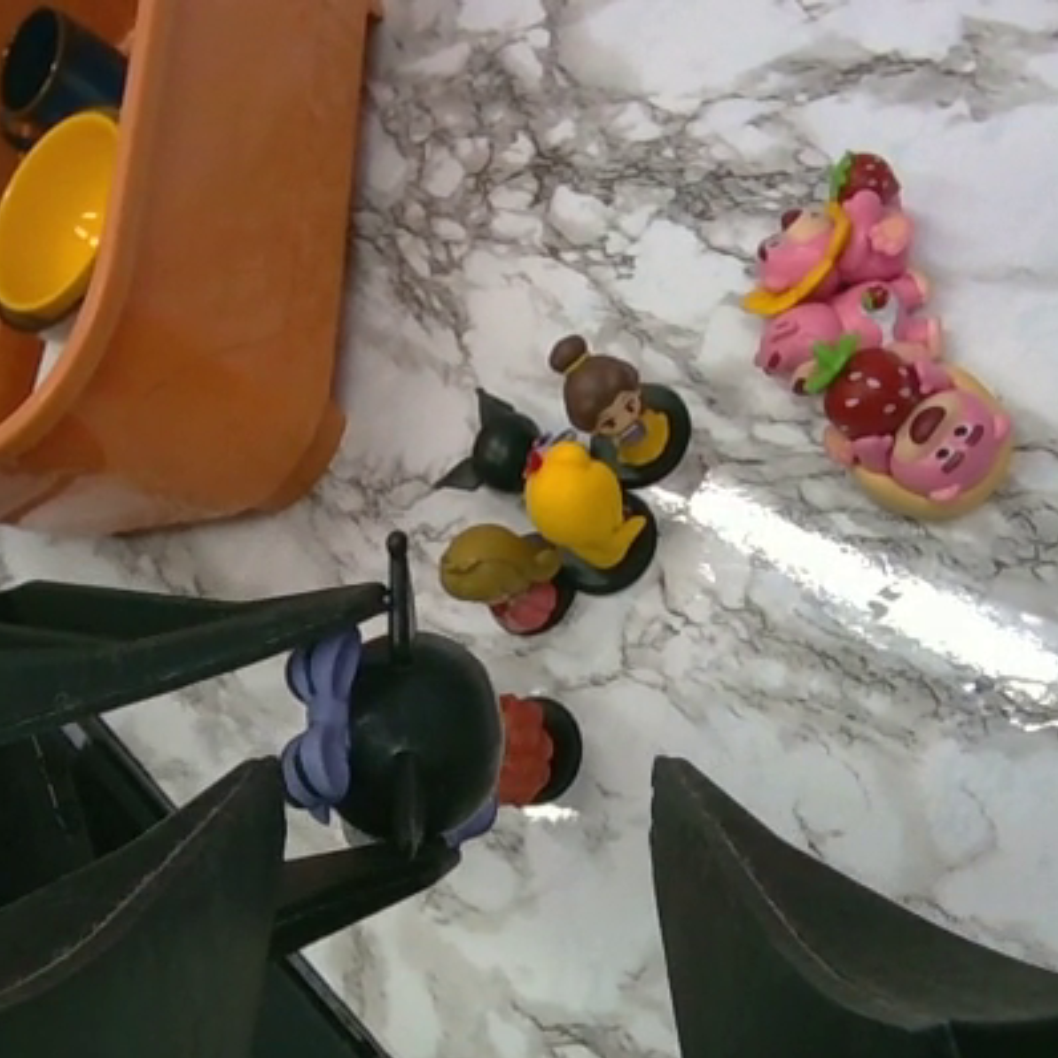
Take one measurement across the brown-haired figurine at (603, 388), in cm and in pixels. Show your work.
Physical size ≈ 7.2 cm
Endpoints: (559, 341), (674, 466)
Apparent size = √((674 − 559)² + (466 − 341)²) = 170 px
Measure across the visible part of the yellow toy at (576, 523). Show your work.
Physical size ≈ 3.5 cm
Endpoints: (550, 542), (624, 490)
Apparent size = √((624 − 550)² + (542 − 490)²) = 90 px
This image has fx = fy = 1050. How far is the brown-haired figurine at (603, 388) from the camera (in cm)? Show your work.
Depth = focal length × physical size ÷ apparent size = 1050 × 7.2 ÷ 170 = 44.5 cm
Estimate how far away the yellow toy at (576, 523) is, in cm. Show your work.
Depth = focal length × physical size ÷ apparent size = 1050 × 3.5 ÷ 90 = 40.8 cm
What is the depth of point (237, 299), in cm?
46.6
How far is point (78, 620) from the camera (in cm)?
18.6
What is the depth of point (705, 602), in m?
0.423
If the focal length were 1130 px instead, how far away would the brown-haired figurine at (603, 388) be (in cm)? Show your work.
Depth = focal length × physical size ÷ apparent size = 1130 × 7.2 ÷ 170 = 47.9 cm
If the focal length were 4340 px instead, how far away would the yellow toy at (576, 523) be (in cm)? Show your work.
Depth = focal length × physical size ÷ apparent size = 4340 × 3.5 ÷ 90 = 168.8 cm
